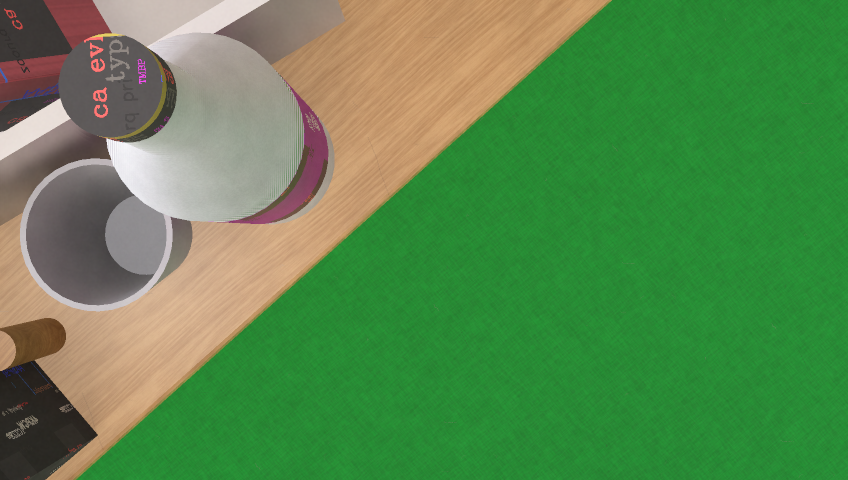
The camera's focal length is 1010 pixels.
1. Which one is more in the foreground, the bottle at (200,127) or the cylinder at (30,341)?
Looks like the bottle.
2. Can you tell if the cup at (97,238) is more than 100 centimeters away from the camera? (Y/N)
N
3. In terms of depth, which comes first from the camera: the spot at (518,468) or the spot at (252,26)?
The spot at (252,26) is the nearer one.
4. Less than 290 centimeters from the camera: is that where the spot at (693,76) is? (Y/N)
Y
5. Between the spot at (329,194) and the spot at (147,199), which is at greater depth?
That's the spot at (329,194).
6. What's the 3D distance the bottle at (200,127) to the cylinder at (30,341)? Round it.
Around 26 centimeters, point to point.
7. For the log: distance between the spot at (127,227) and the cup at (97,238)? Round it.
It comes to 2 centimeters.
